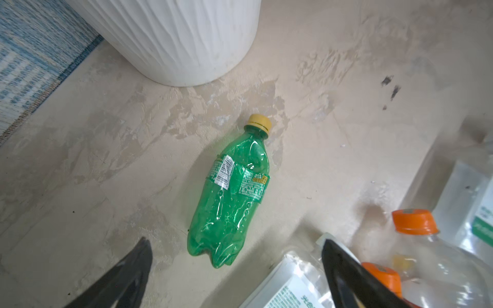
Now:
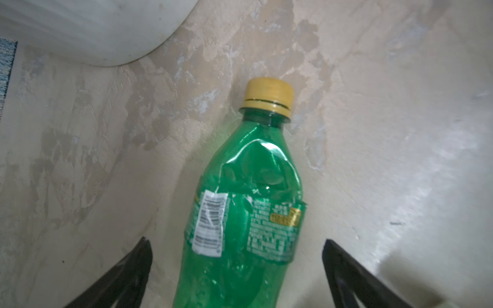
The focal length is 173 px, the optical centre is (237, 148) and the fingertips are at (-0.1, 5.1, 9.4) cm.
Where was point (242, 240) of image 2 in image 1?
[237, 188]
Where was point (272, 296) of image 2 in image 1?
[247, 220]
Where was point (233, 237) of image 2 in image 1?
[233, 183]
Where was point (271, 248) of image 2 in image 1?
[251, 192]
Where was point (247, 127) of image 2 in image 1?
[247, 135]
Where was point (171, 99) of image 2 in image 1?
[202, 114]
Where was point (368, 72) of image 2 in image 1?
[303, 126]
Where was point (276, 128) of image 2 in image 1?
[260, 139]
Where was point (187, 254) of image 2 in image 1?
[210, 186]
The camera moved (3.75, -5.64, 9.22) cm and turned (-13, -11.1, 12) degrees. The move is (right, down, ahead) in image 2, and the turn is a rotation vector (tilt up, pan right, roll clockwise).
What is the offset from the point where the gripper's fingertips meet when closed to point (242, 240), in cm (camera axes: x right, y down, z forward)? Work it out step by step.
In image 1: (237, 188)
Lens distortion: small
Corrected for the turn = (237, 188) rotated by (13, 11.1, -12) degrees = (275, 144)
Shift in y = 144 - 240 = -96 px
Pixels from centre = 144 - 148 = -4 px
Depth = (focal length × move down - pixels from centre × move ahead) / shift = (173 × (-5.64) - (-4) × 9.22) / (-96) = (-975.72 - (-36.88)) / (-96) = -938.84 / (-96) = 9.8 cm
Right of the camera ≈ 0.3 cm
Down from the camera ≈ 4.9 cm
From the fingertips = (right, down, depth) - fingertips = (0.3, 4.9, 9.8) - (-0.1, 5.1, 9.4) = (0.4, -0.2, 0.4) cm
Between the fingers? yes
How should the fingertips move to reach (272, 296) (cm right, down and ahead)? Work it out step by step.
In image 1: (247, 220)
Lens distortion: small
Corrected for the turn = (247, 220) rotated by (13, 11.1, -12) degrees = (290, 172)
Shift in y = 172 - 296 = -124 px
Pixels from centre = 172 - 148 = 24 px
Depth = (focal length × move down - pixels from centre × move ahead) / shift = (173 × (-5.64) - 24 × 9.22) / (-124) = (-975.72 - 221.28) / (-124) = -1197 / (-124) = 9.7 cm
Right of the camera ≈ 2.0 cm
Down from the camera ≈ 7.7 cm
From the fingertips = (right, down, depth) - fingertips = (2.0, 7.7, 9.7) - (-0.1, 5.1, 9.4) = (2.1, 2.6, 0.3) cm
Between the fingers? no
